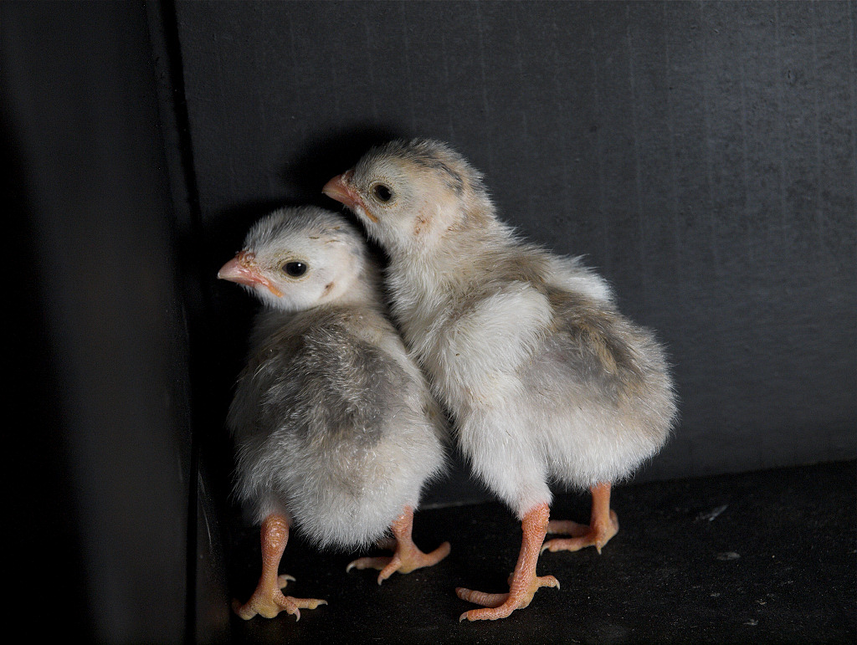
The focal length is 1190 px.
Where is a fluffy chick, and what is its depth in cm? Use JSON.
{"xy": [512, 349], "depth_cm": 25.6}
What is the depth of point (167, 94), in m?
0.290
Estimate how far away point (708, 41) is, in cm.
29.9
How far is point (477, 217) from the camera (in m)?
0.281
